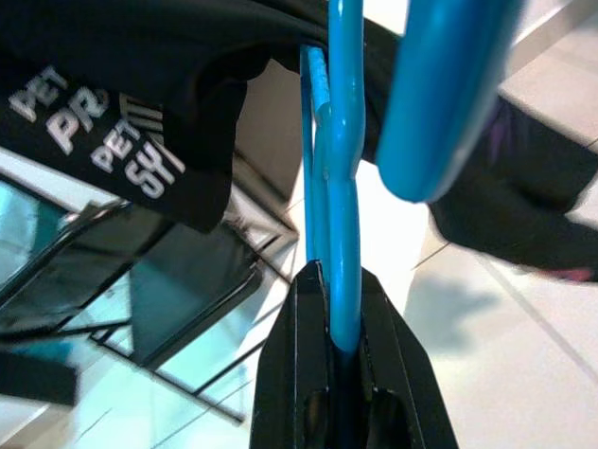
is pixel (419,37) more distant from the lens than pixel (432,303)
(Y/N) N.
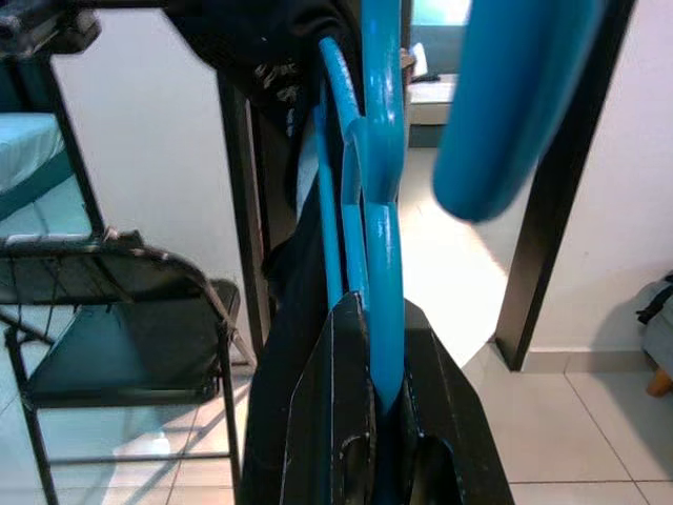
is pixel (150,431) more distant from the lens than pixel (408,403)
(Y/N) Y.
